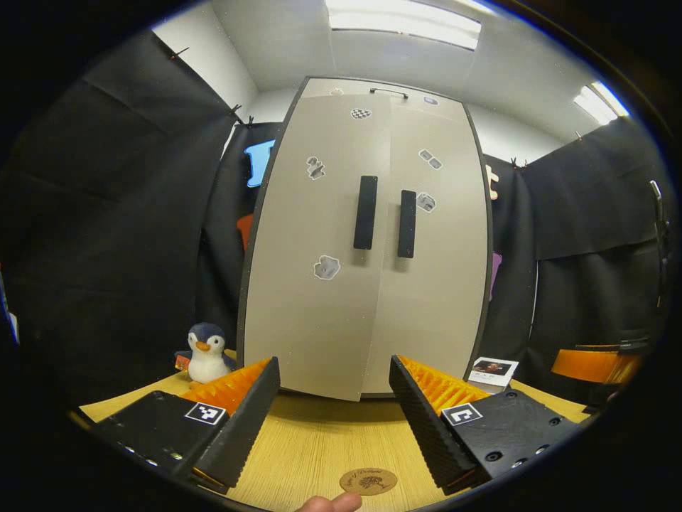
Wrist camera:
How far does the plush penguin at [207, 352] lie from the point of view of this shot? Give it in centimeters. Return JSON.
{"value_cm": 53.0}
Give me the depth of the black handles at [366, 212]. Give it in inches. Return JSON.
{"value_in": 15.0}
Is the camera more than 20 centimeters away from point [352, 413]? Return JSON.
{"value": true}
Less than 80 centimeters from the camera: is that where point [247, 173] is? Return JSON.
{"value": false}
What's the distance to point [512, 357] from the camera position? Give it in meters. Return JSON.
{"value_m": 0.995}
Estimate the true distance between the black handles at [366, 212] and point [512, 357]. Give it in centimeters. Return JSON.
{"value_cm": 144.0}
